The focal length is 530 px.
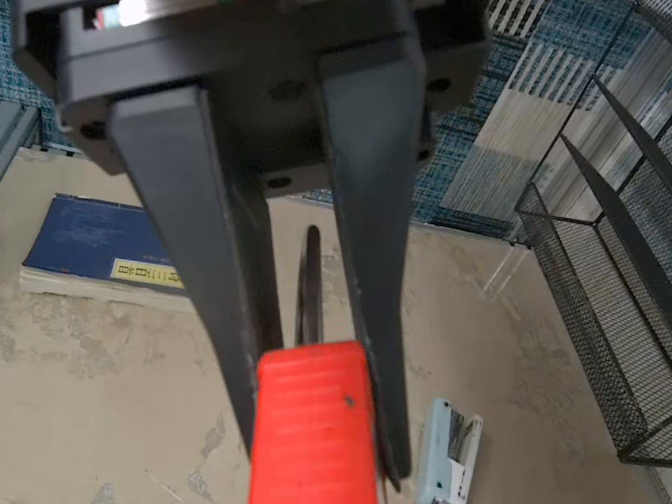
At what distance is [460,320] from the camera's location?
65.6 centimetres

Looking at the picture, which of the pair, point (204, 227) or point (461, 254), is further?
point (461, 254)

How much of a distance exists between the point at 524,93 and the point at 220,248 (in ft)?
2.285

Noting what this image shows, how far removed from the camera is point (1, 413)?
414 mm

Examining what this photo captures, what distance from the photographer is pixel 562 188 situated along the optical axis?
2.573ft

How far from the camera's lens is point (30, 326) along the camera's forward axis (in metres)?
0.471

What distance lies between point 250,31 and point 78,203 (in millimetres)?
540

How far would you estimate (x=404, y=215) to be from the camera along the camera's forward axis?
104mm

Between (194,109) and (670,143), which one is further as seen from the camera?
(670,143)

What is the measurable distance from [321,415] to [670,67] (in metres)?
0.737

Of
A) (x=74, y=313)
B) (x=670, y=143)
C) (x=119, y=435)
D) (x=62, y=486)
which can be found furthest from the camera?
(x=670, y=143)

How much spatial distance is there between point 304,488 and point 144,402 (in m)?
0.420

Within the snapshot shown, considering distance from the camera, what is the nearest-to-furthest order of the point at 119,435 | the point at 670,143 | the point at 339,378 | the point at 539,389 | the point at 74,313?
the point at 339,378 → the point at 119,435 → the point at 74,313 → the point at 539,389 → the point at 670,143

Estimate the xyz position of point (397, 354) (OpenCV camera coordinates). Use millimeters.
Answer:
(12, 19, 106)

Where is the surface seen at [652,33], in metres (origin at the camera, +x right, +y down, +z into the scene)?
(0.386, -0.250, 0.674)

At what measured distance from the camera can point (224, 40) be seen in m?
0.102

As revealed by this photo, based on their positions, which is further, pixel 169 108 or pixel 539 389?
pixel 539 389

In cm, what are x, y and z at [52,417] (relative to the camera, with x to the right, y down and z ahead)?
(-23.1, 12.6, 42.5)

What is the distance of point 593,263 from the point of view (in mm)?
724

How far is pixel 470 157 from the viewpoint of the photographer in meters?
0.777

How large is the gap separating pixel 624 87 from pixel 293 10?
0.734 metres

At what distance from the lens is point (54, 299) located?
0.497 metres

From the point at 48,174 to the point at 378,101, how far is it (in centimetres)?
60.6
